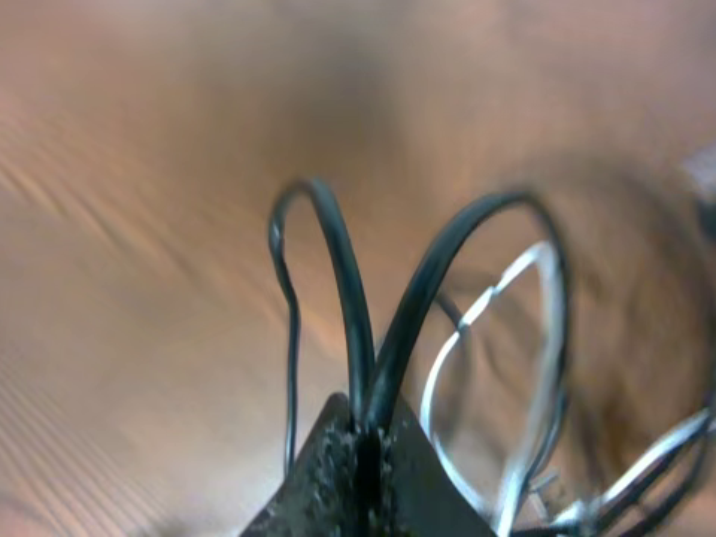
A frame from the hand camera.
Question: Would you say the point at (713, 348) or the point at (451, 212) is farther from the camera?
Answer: The point at (451, 212).

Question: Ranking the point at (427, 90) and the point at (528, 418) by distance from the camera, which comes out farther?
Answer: The point at (427, 90).

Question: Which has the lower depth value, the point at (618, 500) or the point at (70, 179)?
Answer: The point at (618, 500).

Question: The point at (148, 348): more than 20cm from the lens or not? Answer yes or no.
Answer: Yes.

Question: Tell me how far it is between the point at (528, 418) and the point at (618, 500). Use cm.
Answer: 5.0cm.

